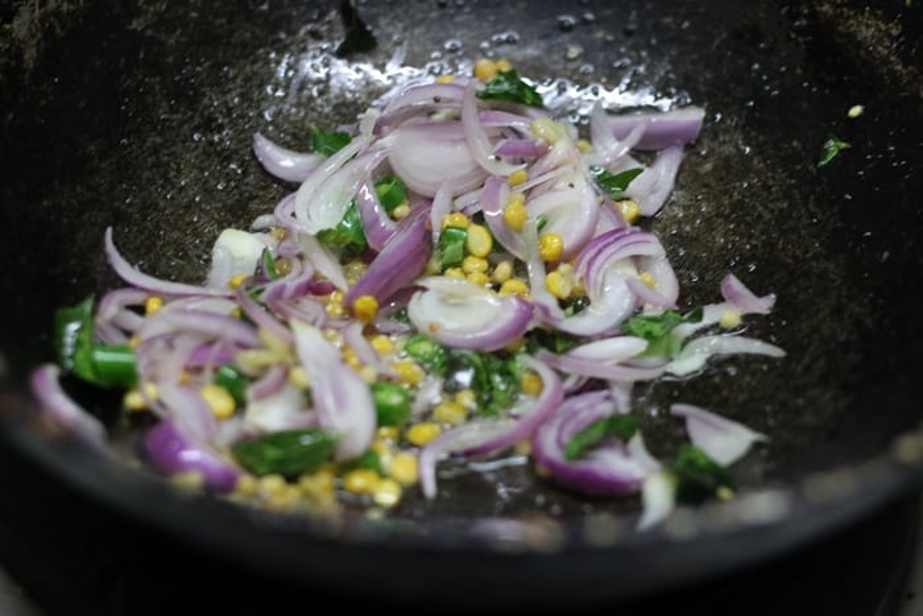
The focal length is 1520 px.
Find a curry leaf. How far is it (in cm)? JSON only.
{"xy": [600, 434], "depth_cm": 39.5}
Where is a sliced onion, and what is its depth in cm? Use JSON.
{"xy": [335, 392], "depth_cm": 38.9}
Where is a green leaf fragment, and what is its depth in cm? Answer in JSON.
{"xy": [285, 451], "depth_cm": 37.8}
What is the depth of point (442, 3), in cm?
51.7
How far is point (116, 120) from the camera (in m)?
0.451
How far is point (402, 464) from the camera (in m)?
0.394
